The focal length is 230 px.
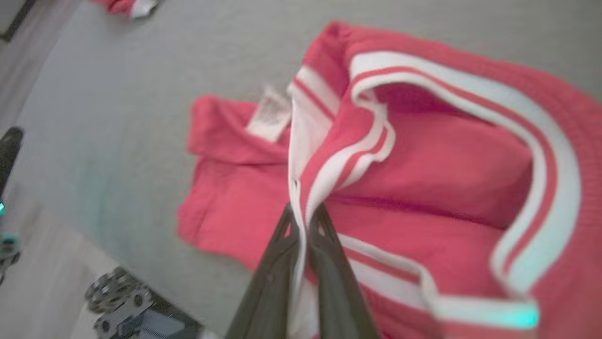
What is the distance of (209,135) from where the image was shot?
18.4 cm

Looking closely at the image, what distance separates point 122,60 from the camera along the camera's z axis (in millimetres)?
295

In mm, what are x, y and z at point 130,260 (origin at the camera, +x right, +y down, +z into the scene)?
(-182, 77, 241)

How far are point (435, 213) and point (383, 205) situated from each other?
0.101ft

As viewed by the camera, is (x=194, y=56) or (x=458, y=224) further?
(x=194, y=56)

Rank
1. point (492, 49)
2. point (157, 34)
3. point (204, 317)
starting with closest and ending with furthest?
point (492, 49) < point (204, 317) < point (157, 34)

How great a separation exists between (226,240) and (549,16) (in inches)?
11.86

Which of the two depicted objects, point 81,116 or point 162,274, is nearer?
point 162,274

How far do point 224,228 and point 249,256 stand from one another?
0.032 meters

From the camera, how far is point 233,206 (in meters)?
0.191

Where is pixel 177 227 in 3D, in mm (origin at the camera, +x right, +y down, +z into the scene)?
(-111, 35, 207)

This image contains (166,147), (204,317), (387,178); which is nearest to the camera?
(387,178)

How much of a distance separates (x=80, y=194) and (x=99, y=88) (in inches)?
5.64

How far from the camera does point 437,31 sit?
177mm

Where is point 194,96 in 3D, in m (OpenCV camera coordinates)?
(-0.110, -0.095, 0.238)

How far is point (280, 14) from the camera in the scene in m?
0.227

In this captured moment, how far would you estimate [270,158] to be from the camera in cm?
18.3

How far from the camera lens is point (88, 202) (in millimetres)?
277

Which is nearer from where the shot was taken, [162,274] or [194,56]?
[162,274]

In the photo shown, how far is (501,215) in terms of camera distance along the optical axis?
4.58 inches

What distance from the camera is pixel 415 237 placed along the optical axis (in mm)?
134

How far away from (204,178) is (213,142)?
0.120 ft

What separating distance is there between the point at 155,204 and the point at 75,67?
0.300 meters
